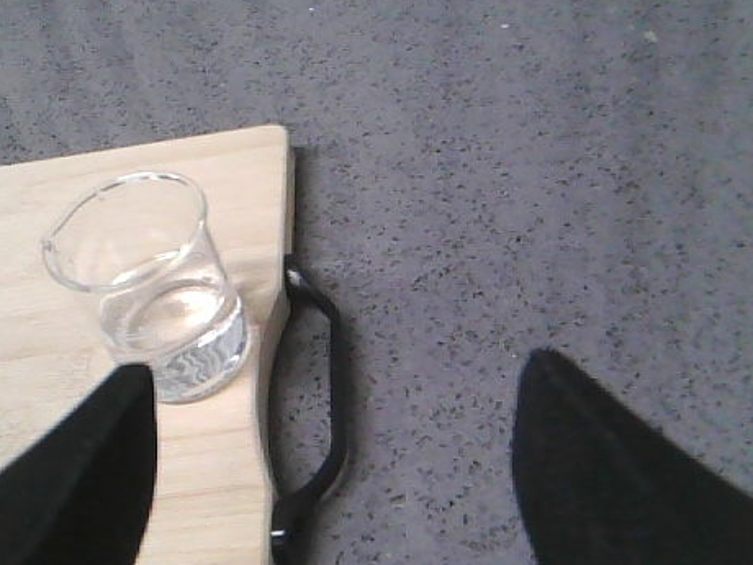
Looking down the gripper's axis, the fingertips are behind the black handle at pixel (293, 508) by 8cm.
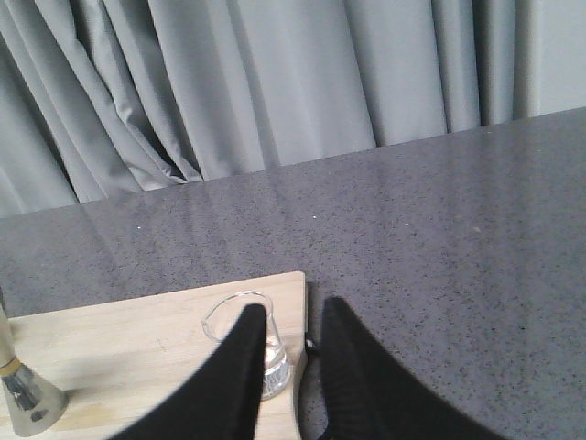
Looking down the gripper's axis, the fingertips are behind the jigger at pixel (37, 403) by 17cm.
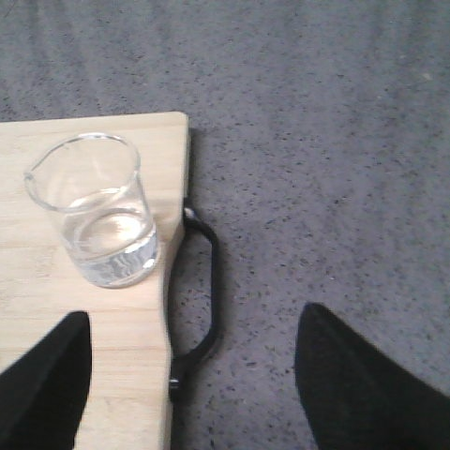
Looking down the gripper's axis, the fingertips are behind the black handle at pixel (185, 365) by 6cm.
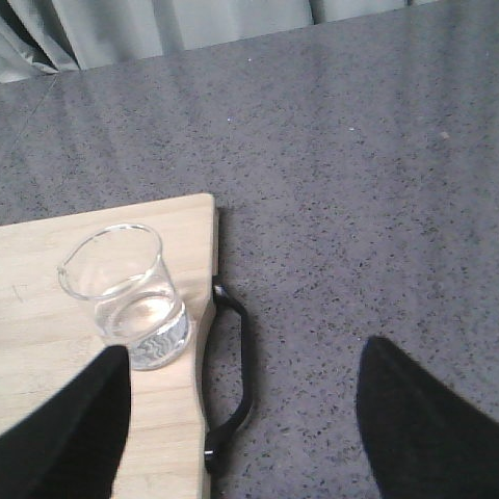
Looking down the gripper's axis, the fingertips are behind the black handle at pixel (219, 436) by 8cm.
